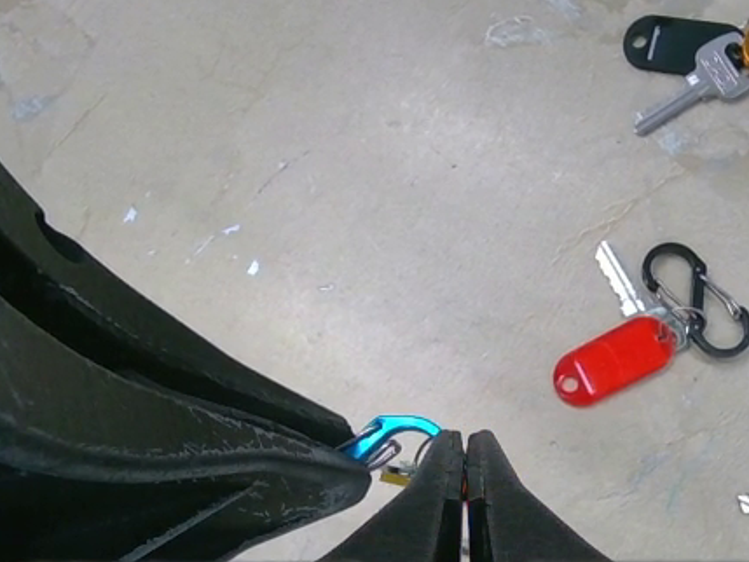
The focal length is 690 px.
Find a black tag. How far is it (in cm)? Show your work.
Position in the image: (659, 44)
Opposite edges: (677, 74), (684, 19)
Apparent span = √((684 − 677)² + (74 − 19)²) = 55 px
Real span ≈ 2.3 cm
Depth = focal length × real span / apparent span = 690 × 2.3 / 55 = 28.9 cm
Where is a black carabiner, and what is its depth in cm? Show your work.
Position in the image: (690, 315)
Opposite edges: (652, 250), (742, 351)
Apparent span = √((742 − 652)² + (351 − 250)²) = 135 px
Real span ≈ 5.2 cm
Depth = focal length × real span / apparent span = 690 × 5.2 / 135 = 26.6 cm
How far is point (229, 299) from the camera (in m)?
0.305
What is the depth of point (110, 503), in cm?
10.3
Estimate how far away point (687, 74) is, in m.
0.272
